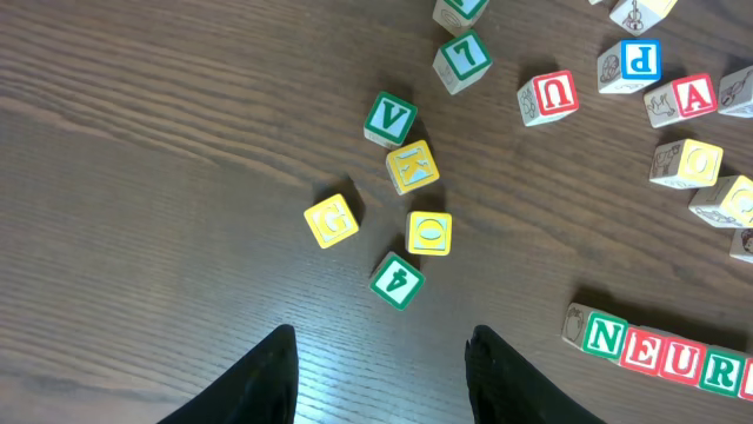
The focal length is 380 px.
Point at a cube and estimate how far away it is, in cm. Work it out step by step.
Location: (693, 95)
Edge pixels: (674, 80), (686, 119)
Span in pixels = sqrt((686 - 674)**2 + (119 - 80)**2) = 41 px
Physical span ~ 3.1 cm
Depth = focal length * physical span / span in pixels = 380 * 3.1 / 41 = 28.7 cm
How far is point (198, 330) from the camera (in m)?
0.295
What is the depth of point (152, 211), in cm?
29.7
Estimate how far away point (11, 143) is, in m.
0.296
